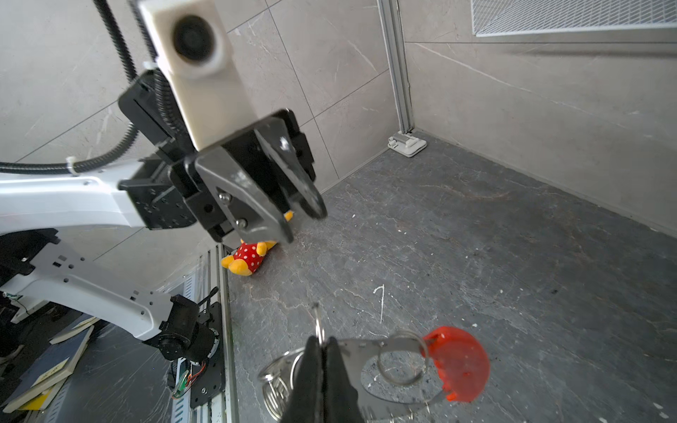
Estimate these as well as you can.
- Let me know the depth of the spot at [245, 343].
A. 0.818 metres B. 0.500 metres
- B. 0.500 metres
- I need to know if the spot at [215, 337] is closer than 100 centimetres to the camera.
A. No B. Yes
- B. Yes
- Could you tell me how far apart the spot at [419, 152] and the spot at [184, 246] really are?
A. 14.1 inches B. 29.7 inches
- B. 29.7 inches
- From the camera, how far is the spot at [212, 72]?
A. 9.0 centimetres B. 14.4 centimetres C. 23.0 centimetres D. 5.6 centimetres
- B. 14.4 centimetres
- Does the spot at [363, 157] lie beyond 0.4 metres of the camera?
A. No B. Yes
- B. Yes
